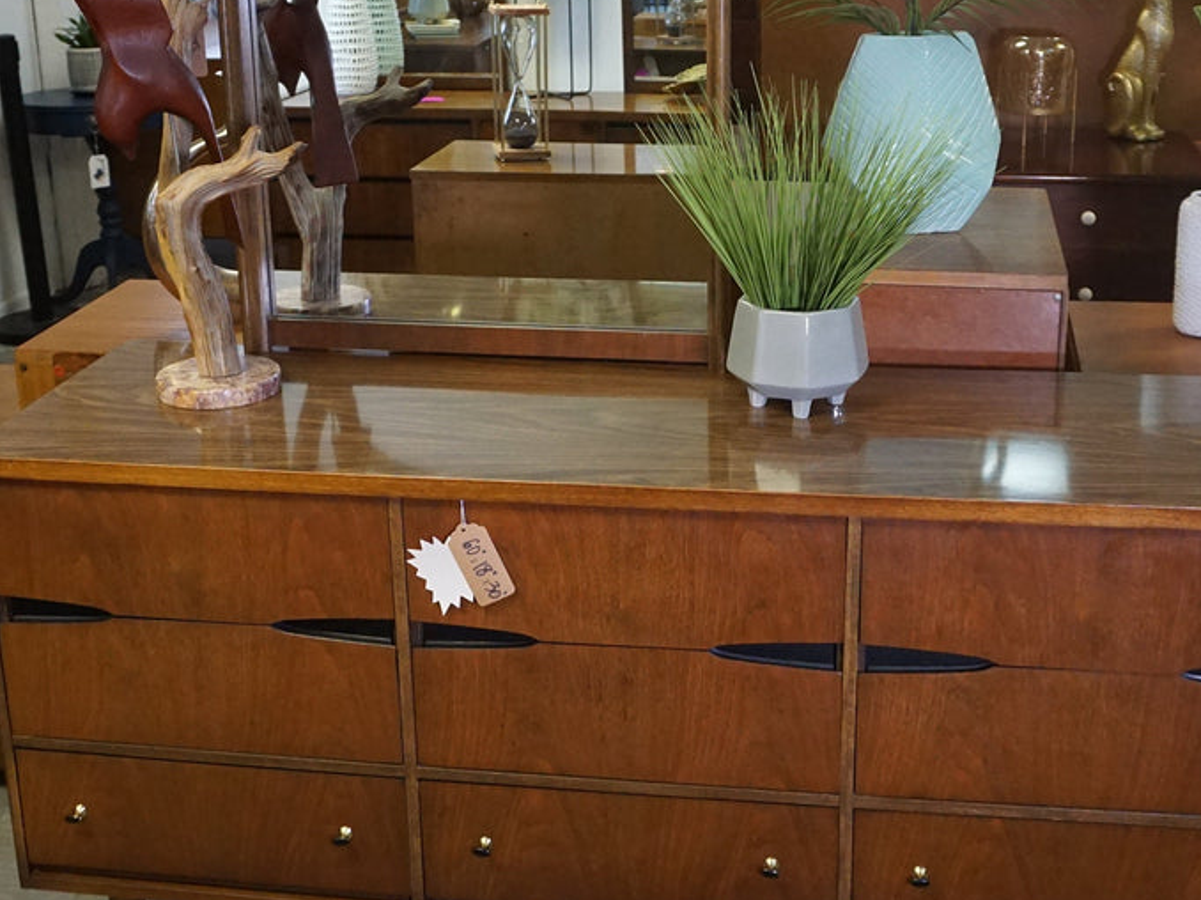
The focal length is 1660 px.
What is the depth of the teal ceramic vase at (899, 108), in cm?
216.4
